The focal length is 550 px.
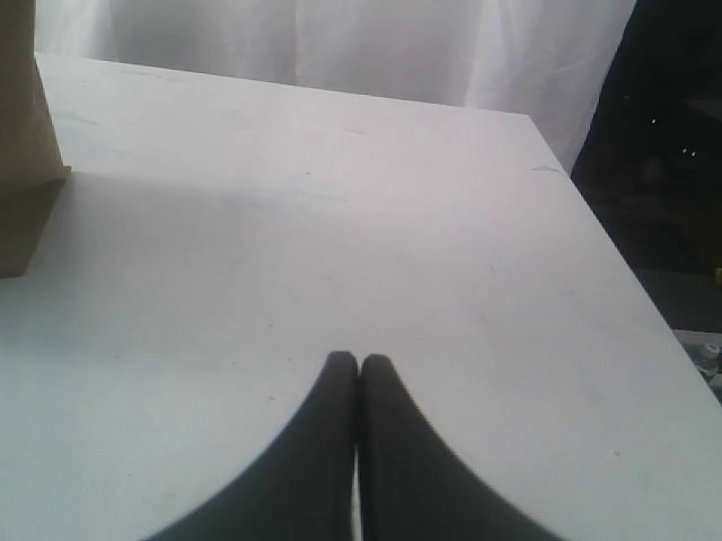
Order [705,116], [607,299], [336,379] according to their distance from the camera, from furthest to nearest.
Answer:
[705,116], [607,299], [336,379]

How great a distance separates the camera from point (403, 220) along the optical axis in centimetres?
47.7

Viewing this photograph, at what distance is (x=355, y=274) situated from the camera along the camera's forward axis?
16.08 inches

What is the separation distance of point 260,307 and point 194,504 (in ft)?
0.45

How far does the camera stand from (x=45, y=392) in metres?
0.29

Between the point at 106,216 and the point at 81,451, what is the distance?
208 millimetres

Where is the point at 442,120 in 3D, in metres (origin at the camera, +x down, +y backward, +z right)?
(-0.157, -0.682, 0.102)

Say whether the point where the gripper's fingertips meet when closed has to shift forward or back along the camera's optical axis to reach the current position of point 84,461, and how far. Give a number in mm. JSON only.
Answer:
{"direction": "forward", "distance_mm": 145}

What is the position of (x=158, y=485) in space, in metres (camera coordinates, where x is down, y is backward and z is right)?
(0.110, -0.261, -0.093)

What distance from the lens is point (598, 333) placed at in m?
0.39

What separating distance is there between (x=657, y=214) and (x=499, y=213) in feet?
5.81

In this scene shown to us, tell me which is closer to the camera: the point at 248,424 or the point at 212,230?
the point at 248,424

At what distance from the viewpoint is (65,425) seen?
28.0 centimetres

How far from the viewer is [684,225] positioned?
2001 millimetres

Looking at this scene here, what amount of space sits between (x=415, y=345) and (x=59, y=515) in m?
0.21

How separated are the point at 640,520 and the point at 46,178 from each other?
0.43 meters

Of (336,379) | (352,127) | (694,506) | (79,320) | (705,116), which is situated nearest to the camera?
(336,379)

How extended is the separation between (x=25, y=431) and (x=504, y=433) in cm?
24.6

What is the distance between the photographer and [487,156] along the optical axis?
60.7 centimetres

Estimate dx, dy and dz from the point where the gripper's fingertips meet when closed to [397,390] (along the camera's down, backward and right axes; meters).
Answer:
(-0.006, 0.020, 0.007)

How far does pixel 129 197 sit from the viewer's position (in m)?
0.45

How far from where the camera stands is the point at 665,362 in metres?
0.37

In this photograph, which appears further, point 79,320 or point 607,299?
point 607,299

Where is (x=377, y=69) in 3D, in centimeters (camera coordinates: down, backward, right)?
(-24.6, -76.8, 2.4)

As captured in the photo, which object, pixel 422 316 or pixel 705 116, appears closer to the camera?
pixel 422 316

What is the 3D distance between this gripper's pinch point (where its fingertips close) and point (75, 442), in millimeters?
215

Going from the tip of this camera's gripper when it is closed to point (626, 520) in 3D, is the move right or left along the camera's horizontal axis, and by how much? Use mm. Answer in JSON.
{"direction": "right", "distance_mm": 131}
